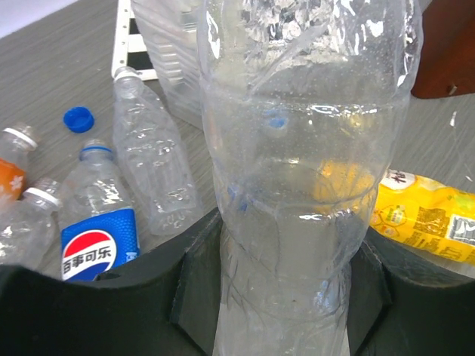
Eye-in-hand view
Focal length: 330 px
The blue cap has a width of 3 centimeters.
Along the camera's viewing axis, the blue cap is 39 centimeters out.
